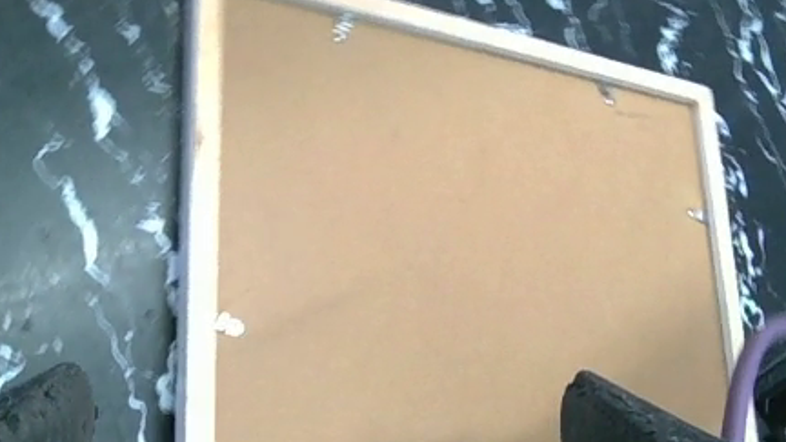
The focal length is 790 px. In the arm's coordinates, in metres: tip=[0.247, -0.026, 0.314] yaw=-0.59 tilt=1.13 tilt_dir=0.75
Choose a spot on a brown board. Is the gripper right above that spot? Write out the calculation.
Brown board: at (455, 233)
Spot straight below the gripper: (77, 423)
Offset right in the picture ≈ 0.235 m
Offset up in the picture ≈ 0.129 m
Picture right, in the arm's axes = (cos(yaw), sin(yaw)) = (cos(-0.59), sin(-0.59)) = (0.831, -0.556)
Picture up, in the arm's axes = (-sin(yaw), cos(yaw)) = (0.556, 0.831)
Move = offset right × picture right + offset up × picture up = 0.235 × (0.831, -0.556) + 0.129 × (0.556, 0.831) = (0.267, -0.023) m
Goal = tip + move = (0.247, -0.026) + (0.267, -0.023) = (0.514, -0.049) m
Length of the move = √(0.267² + (-0.023)²) = 0.268 m
Lined up (within 0.02 m)? 0.268 ≥ 0.02, so no
